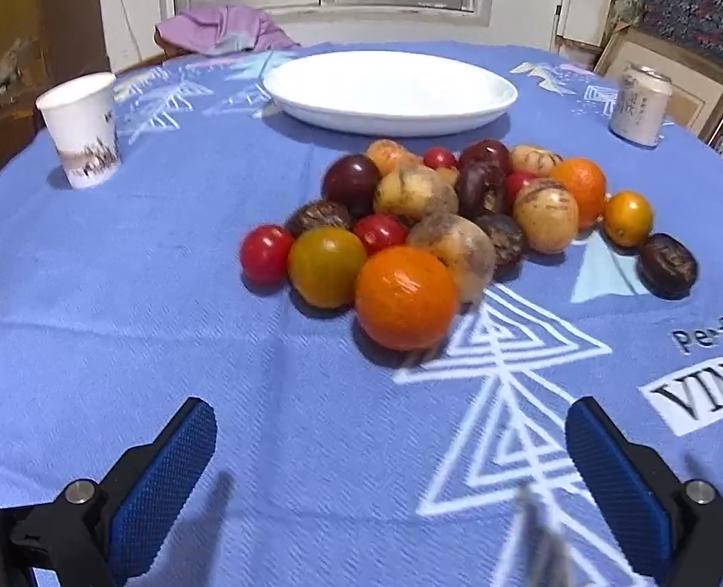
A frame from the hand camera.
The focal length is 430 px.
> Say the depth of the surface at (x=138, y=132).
around 38.3 cm
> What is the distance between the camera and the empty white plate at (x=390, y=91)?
around 43.8 cm
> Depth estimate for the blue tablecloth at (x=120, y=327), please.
around 19.5 cm
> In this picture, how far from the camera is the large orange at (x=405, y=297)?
around 16.8 cm
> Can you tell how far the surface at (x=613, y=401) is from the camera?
around 16.4 cm
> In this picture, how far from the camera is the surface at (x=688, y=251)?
around 21.7 cm
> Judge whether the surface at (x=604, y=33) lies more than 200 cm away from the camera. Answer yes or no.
no
